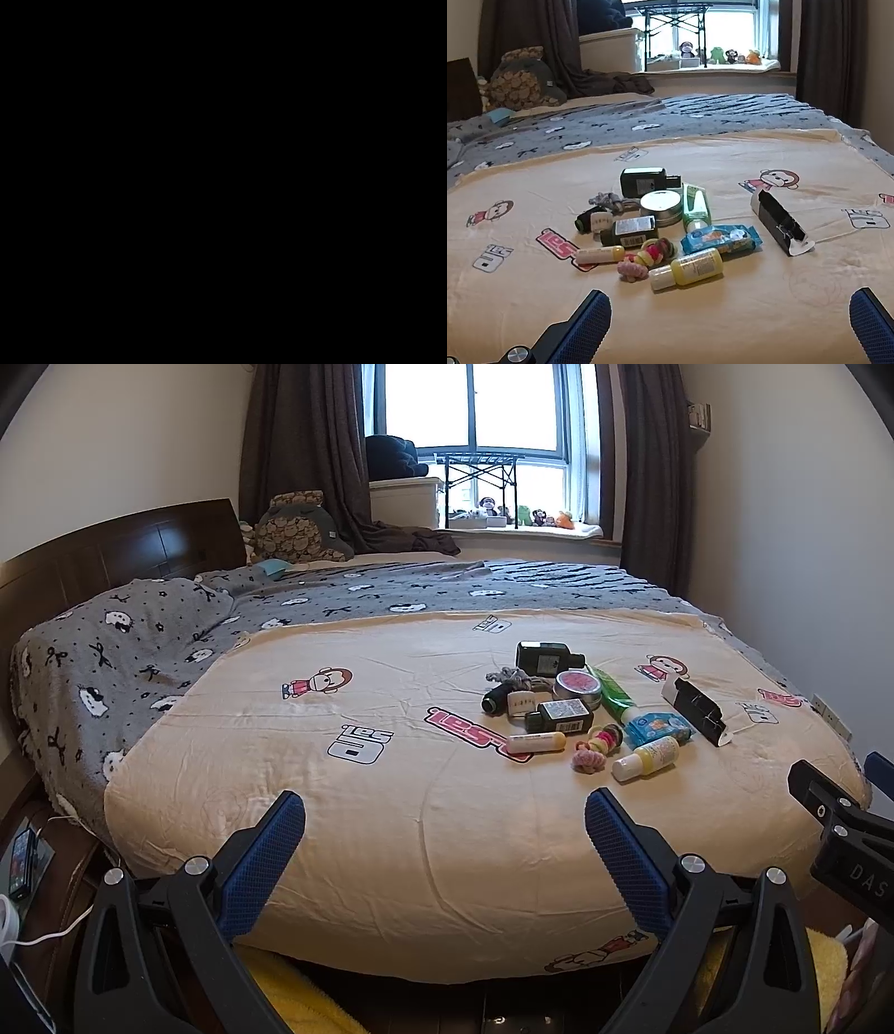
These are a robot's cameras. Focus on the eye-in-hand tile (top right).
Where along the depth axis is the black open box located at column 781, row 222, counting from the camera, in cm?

35.0cm

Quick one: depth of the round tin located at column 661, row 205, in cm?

44.1cm

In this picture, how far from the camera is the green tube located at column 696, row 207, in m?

0.439m

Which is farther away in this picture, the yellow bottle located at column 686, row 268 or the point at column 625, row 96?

the point at column 625, row 96

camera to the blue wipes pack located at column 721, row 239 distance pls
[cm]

34.8cm

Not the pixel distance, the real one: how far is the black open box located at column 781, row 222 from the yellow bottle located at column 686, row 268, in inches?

5.4in

